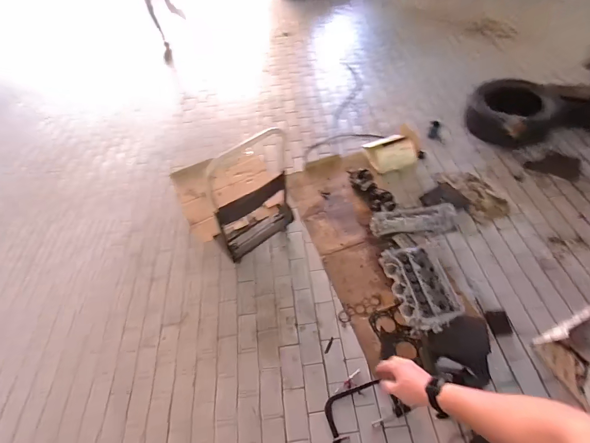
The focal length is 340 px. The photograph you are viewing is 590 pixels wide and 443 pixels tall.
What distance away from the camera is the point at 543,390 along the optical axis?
151.3cm

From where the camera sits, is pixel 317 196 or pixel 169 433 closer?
pixel 169 433

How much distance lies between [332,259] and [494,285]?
0.882 meters

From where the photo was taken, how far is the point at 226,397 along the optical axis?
62.22 inches

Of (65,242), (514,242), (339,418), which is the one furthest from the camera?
(65,242)

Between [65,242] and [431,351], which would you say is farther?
[65,242]

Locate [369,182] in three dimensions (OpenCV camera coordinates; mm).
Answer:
(478, -250, 2189)

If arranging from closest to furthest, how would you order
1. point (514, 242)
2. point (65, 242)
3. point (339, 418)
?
point (339, 418) < point (514, 242) < point (65, 242)

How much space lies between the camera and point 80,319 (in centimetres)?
189.4

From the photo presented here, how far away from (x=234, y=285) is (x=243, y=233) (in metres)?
0.302

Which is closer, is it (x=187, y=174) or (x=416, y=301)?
(x=416, y=301)

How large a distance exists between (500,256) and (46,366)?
2506 millimetres

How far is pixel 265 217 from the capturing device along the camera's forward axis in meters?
2.069

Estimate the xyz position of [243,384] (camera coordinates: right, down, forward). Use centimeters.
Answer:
(-24.5, 76.8, 161.0)

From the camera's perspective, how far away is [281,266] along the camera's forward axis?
6.435 ft

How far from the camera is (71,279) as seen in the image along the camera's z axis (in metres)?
2.072

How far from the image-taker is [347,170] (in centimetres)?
236.3

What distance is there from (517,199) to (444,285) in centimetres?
121.6

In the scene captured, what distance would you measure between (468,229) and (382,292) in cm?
77.6

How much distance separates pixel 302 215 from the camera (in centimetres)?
208.0

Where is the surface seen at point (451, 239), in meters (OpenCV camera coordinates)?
(0.889, 0.104, 1.943)

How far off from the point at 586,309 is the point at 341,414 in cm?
133.2

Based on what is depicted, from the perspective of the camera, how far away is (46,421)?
156.8 cm
